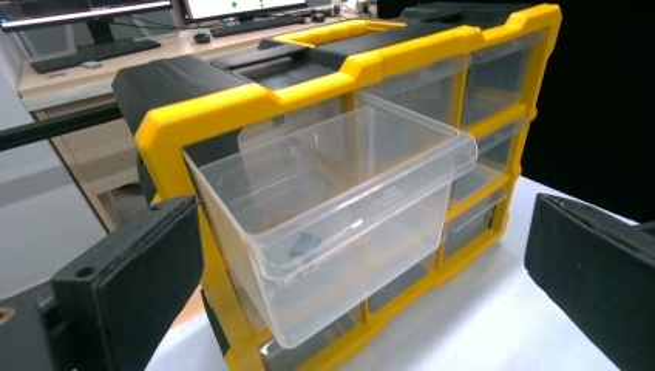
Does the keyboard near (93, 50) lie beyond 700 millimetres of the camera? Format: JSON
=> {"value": true}
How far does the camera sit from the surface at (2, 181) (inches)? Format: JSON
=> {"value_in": 41.6}
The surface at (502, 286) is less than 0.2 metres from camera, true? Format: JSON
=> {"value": false}
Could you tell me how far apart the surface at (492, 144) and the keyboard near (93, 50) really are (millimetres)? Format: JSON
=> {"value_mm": 1599}
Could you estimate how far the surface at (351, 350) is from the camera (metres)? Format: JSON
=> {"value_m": 0.359}
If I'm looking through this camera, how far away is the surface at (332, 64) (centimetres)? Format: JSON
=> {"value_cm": 22.8}
